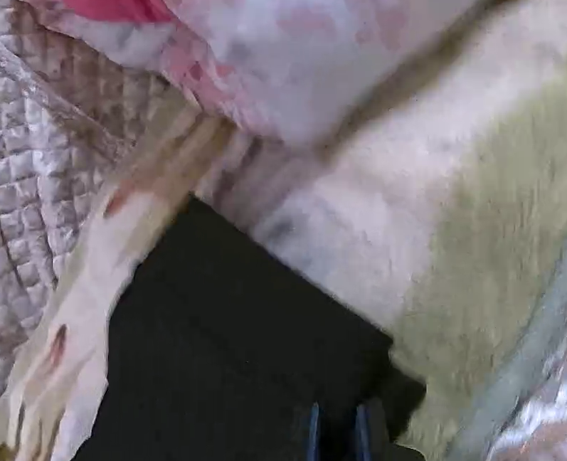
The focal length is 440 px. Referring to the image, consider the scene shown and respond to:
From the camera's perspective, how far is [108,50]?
1.480 feet

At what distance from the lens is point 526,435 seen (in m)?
0.123

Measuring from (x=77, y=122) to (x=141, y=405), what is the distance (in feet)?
1.281

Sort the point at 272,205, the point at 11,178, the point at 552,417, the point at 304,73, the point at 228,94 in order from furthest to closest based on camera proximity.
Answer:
1. the point at 11,178
2. the point at 228,94
3. the point at 272,205
4. the point at 304,73
5. the point at 552,417

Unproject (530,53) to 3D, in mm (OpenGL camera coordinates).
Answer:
(118, 94, -180)

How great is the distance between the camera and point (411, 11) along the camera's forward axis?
0.180m

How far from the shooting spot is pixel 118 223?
0.387 metres

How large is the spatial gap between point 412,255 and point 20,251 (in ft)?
1.677

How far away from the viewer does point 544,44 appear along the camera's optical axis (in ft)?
0.579

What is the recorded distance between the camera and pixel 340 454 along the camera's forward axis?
0.143m

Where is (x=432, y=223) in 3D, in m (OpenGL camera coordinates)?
(0.060, 0.004, -0.170)

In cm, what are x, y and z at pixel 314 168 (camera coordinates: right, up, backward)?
(1.8, 3.6, -25.2)

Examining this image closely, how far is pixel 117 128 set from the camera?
0.529 metres

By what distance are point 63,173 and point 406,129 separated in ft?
1.458

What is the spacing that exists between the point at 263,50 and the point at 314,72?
0.028 m

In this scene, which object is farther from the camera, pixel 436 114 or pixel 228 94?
pixel 228 94

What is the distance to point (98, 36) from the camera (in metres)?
0.427

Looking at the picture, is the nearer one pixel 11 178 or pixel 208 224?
pixel 208 224

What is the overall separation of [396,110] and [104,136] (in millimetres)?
421

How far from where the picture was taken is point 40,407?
0.365 meters

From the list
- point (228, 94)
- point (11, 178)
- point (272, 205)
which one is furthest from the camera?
point (11, 178)

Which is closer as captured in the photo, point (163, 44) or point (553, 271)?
point (553, 271)

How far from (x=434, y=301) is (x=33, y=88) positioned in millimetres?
504
